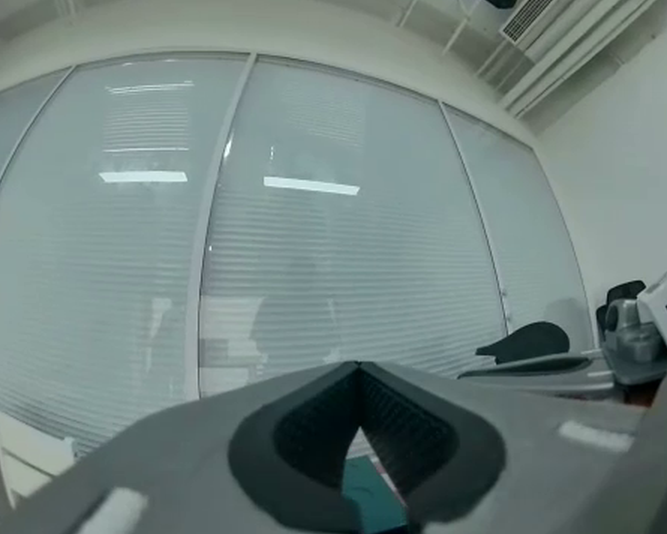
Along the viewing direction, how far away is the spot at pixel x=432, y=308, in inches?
Approx. 26.4 inches
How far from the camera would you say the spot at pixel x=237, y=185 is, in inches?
Approx. 24.5 inches
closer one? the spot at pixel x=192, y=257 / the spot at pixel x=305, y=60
The spot at pixel x=192, y=257
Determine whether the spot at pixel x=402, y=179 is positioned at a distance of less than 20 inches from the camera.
No
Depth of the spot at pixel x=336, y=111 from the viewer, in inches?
Approx. 31.5 inches
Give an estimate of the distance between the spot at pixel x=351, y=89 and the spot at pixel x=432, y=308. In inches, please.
Approx. 39.8 inches
